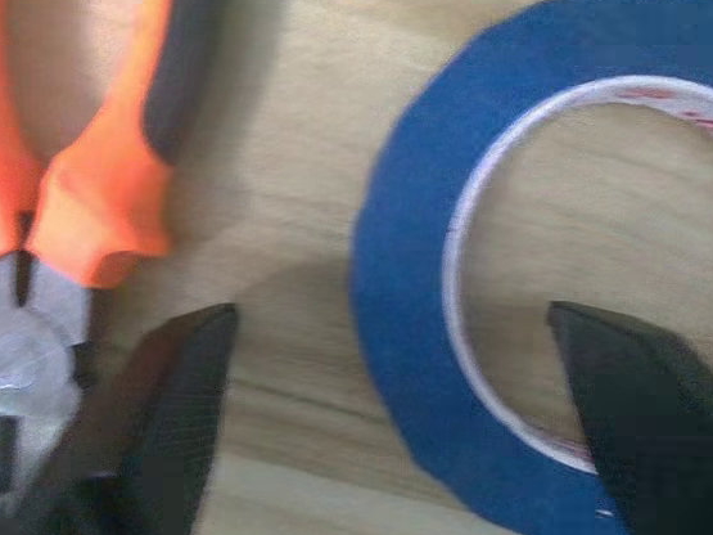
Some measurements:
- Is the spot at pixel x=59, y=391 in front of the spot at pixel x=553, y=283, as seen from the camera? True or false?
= True
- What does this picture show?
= It shows a close view of a blue tape roll and orange-and-black-handled pliers on a wood-grain surface, with dark gripper fingers at the bottom.
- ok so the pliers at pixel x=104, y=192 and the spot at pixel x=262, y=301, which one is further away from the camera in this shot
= spot at pixel x=262, y=301
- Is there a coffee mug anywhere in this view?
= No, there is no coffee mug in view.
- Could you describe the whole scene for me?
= A roll of blue tape lies flat on a light wood-grain surface, partly cut off at the right of the view. To its left is a pair of pliers with orange and black handles. Two dark gripper fingers reach in from the bottom, one of them over part of the tape.
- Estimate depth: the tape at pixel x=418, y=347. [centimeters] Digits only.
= 10.0
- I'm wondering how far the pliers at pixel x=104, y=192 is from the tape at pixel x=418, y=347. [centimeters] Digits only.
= 6.4
